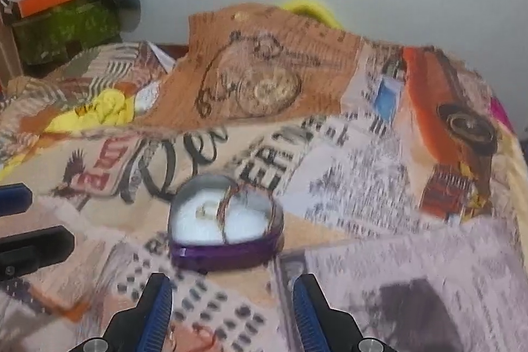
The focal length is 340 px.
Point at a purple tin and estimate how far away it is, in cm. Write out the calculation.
Position in the image: (222, 225)
Opposite edges: (168, 223), (283, 223)
Apparent span = 283 - 168 = 115 px
True span ≈ 9.6 cm
Depth = focal length · true span / apparent span = 340 · 9.6 / 115 = 28.4 cm
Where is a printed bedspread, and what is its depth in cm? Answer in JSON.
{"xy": [334, 154], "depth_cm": 38.3}
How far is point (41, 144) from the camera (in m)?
0.44
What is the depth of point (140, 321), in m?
0.09
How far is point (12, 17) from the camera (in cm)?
126.6
